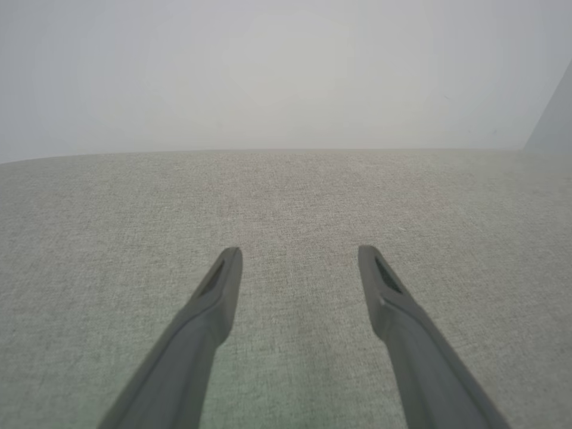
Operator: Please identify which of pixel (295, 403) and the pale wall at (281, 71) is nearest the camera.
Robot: Pixel (295, 403)
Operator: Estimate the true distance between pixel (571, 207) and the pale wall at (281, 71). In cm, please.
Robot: Roughly 43.4 centimetres
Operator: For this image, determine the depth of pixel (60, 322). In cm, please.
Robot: Roughly 16.0 centimetres
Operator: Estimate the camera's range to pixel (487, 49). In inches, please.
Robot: Roughly 19.8 inches
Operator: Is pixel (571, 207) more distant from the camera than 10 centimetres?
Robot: Yes
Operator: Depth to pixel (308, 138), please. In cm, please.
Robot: Roughly 56.6 centimetres
